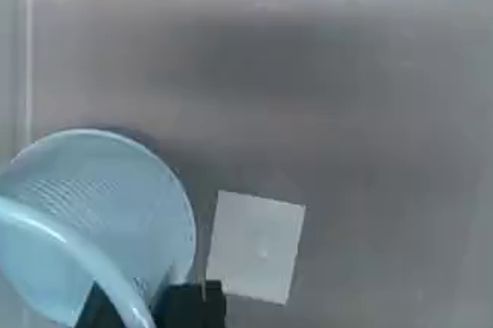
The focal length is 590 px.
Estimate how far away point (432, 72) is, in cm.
21.6
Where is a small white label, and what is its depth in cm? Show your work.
Pixel: (257, 232)
Endpoints: (213, 239), (295, 255)
Span in the image = sqrt((295 - 213)^2 + (255 - 239)^2) = 84 px
True span: about 3.4 cm
Distance = focal length * true span / span in the image = 590 * 3.4 / 84 = 23.9 cm
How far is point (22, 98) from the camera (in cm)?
24.3
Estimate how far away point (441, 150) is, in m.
0.223
